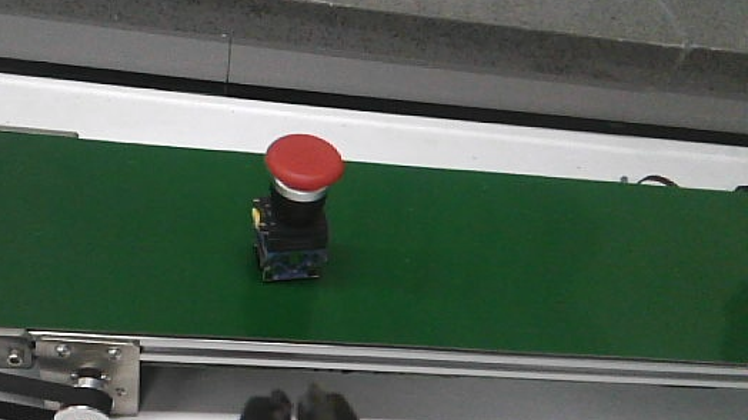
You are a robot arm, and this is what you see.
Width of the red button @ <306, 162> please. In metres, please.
Approximately 0.036 m.
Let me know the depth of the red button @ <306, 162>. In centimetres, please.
Approximately 32.9 cm.
